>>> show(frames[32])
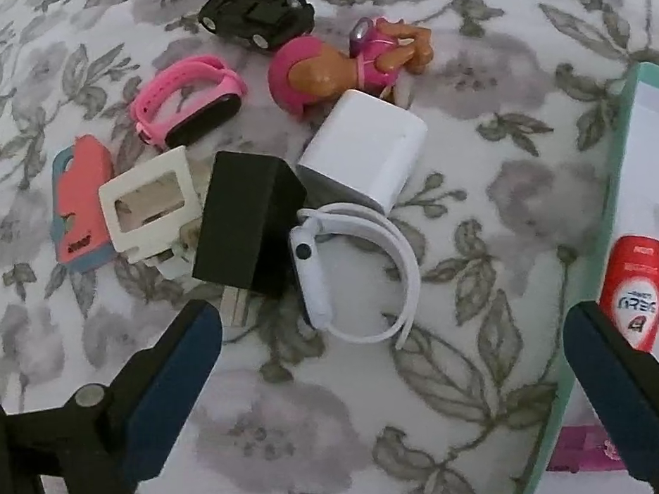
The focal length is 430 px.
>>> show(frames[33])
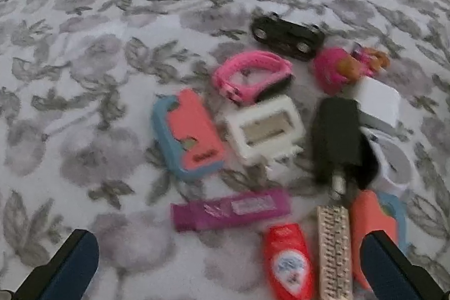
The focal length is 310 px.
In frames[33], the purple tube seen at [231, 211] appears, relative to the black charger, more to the left.
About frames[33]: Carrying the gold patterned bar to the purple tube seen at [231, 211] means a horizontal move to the left in the frame.
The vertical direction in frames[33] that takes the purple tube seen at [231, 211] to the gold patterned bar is down.
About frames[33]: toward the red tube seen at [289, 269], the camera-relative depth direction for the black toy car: closer
